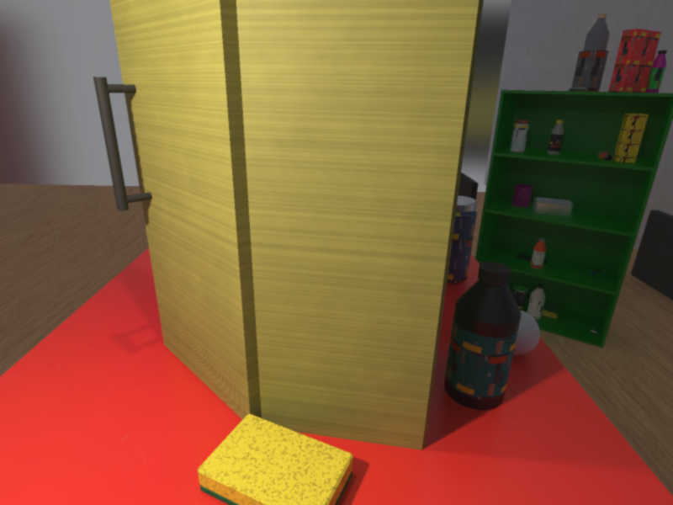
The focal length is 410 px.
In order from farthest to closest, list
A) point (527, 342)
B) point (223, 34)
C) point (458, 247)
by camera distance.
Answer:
point (458, 247) > point (527, 342) > point (223, 34)

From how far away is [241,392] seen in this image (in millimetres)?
409

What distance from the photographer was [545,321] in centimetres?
218.3

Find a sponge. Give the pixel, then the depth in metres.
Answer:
[274, 467], 0.347 metres

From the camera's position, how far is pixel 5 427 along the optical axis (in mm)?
412

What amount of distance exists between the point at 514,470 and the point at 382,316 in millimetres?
192

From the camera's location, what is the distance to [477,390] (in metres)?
0.44

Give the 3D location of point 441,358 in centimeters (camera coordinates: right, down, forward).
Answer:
(13.5, 13.7, 53.2)

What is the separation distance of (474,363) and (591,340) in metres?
1.97

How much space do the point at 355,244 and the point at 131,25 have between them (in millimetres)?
290

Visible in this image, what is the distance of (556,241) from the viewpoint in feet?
7.34

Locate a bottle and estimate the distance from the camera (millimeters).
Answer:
[483, 340], 418 millimeters

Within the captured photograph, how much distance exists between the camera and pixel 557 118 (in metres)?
2.06

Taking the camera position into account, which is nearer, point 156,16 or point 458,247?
point 156,16

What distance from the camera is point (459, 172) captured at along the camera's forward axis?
0.994 feet

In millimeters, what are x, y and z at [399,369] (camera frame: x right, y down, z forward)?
(56, 104, 368)

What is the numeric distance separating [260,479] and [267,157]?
0.26 m

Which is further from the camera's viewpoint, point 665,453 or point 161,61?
point 665,453

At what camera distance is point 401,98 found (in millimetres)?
287
